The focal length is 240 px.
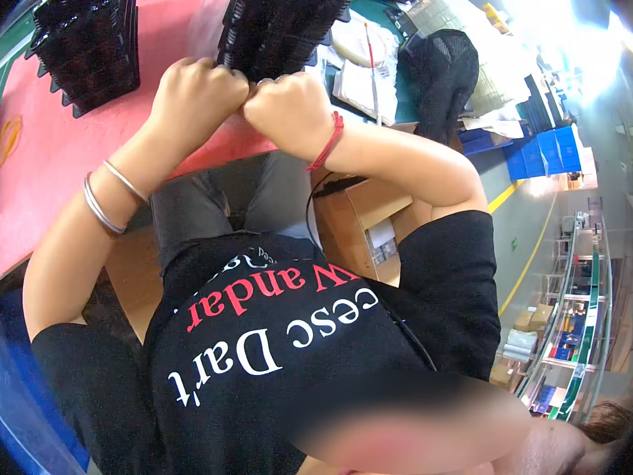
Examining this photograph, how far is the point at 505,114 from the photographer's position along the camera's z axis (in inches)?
21.76

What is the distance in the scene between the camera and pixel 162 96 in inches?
5.33

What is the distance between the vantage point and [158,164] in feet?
0.506

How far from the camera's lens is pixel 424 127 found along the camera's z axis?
37.6 cm

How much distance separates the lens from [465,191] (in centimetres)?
25.2

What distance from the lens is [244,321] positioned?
7.61 inches

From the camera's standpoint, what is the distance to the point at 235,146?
242 millimetres

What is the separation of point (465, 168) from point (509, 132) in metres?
0.630

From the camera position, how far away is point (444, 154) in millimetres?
240

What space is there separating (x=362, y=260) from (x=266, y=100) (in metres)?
0.808

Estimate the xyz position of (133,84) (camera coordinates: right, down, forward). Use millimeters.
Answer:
(-215, -180, 181)

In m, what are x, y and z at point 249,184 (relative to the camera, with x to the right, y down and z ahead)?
(-0.177, -0.138, 0.611)

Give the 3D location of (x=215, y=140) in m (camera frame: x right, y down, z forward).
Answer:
(-0.107, -0.103, 0.228)

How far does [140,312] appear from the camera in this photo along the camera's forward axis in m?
0.226
